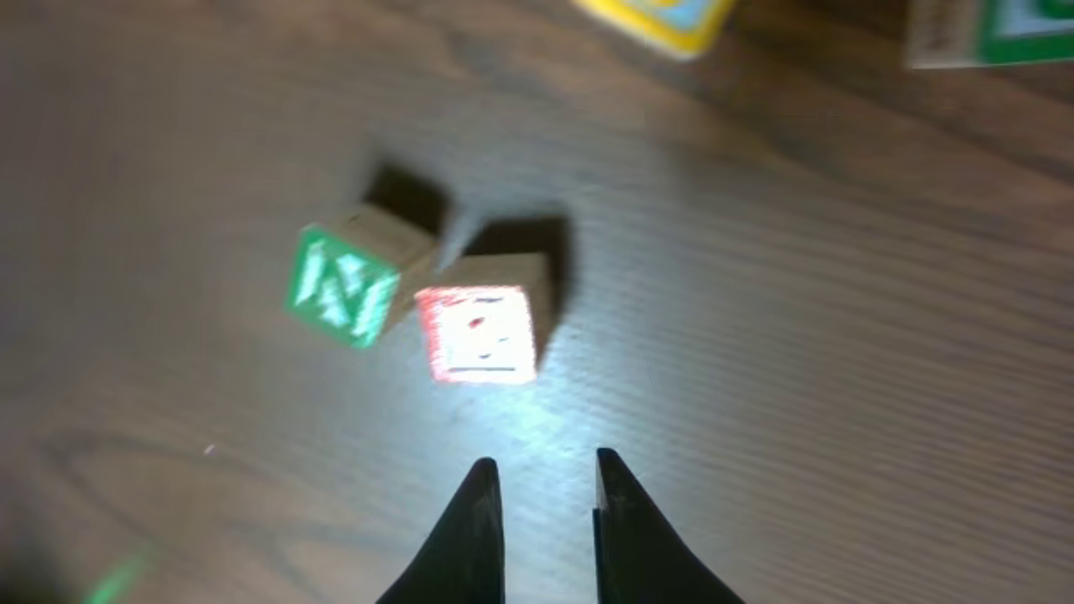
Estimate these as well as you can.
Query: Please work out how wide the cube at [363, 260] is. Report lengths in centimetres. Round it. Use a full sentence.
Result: From the image, the width of the cube at [363, 260] is estimated at 4 cm.
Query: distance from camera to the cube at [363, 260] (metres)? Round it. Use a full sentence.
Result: From the lens, the cube at [363, 260] is about 0.15 m away.
